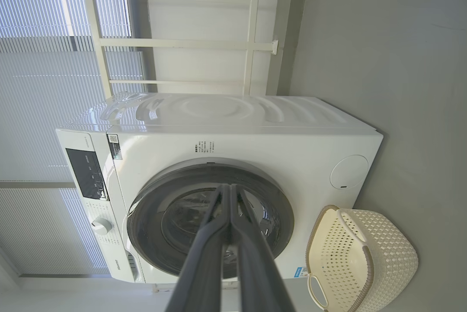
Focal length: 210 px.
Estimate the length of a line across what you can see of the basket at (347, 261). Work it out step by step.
Physical span: about 28.0 cm
Endpoints: (306, 255), (415, 271)
Apparent span = sqrt((415 - 306)^2 + (271 - 255)^2) = 110 px
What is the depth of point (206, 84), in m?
1.11
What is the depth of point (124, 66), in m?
1.09
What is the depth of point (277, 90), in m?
1.01
